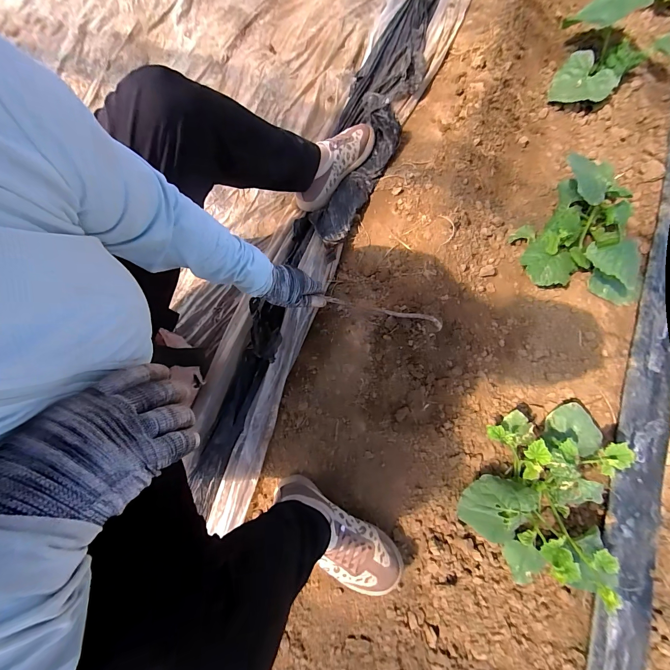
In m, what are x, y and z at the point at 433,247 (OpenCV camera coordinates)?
(0.204, -0.181, 0.658)

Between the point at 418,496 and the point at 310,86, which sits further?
the point at 310,86

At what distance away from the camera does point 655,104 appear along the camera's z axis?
2.617 feet

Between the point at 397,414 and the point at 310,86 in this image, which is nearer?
the point at 397,414

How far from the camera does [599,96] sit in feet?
2.454

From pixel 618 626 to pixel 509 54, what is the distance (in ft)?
3.966

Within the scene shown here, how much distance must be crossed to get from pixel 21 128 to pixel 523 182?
0.896 meters

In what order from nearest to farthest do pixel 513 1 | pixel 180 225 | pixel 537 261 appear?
pixel 180 225, pixel 537 261, pixel 513 1

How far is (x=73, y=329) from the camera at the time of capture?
0.673 feet

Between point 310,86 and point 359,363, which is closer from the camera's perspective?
point 359,363

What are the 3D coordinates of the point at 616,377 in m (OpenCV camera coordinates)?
(0.591, 0.088, 0.665)

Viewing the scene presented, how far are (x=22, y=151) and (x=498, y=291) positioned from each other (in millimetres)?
759

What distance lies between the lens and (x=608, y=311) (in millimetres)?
688

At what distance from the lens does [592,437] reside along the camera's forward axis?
59.3 centimetres

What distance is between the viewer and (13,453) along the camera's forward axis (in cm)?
17.2

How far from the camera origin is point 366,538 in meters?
0.520

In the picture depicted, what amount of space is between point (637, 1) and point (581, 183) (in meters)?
0.510

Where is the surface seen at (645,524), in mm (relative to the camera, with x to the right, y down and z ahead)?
(573, 350, 586)

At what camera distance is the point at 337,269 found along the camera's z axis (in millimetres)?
717

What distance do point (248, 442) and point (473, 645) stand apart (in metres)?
0.538

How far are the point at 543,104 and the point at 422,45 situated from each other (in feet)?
1.136

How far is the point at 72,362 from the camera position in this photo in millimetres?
204

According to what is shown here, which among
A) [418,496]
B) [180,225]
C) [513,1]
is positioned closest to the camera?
[180,225]
